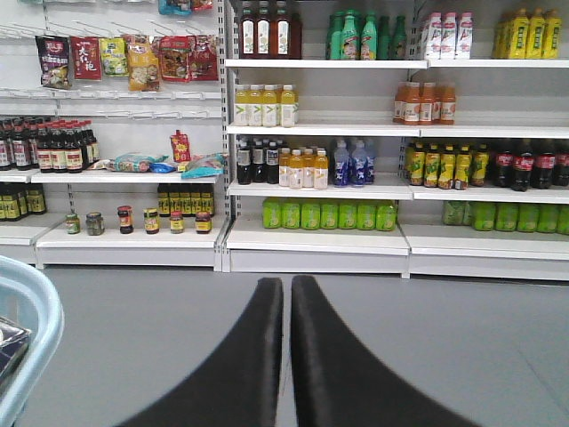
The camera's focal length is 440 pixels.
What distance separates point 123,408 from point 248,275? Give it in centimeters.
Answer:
89.8 centimeters
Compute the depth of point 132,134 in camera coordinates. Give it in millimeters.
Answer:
2378 millimeters
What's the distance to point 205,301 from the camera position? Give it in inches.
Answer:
76.3 inches
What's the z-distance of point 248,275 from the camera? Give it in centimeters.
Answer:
214.9 centimeters
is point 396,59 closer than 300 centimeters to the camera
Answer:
yes
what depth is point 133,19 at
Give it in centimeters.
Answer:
222.0 centimeters
